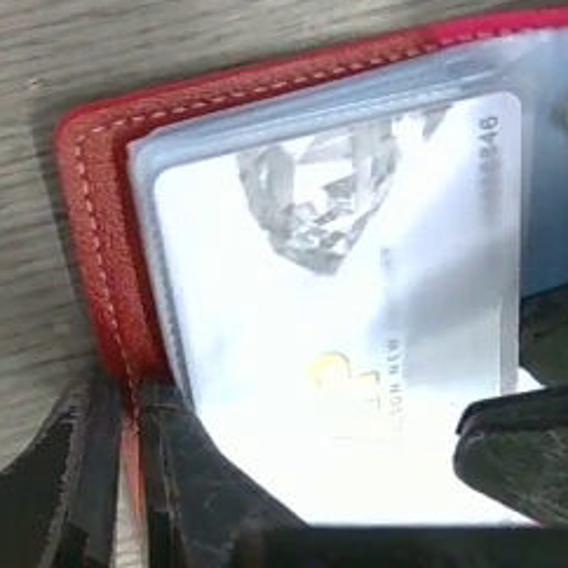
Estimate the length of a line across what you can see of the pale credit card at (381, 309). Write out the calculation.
Real size: about 5.6 cm
Opposite edges: (171, 312), (516, 308)
Apparent size = sqrt((516 - 171)^2 + (312 - 308)^2) = 345 px
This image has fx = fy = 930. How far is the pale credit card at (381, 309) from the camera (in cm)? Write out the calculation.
Distance = focal length * real size / apparent size = 930 * 5.6 / 345 = 15.1 cm
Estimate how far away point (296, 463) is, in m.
0.154
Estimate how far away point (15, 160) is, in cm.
13.4
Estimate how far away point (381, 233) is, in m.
0.138
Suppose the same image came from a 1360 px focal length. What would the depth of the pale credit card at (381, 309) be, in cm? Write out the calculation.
Distance = focal length * real size / apparent size = 1360 * 5.6 / 345 = 22.1 cm
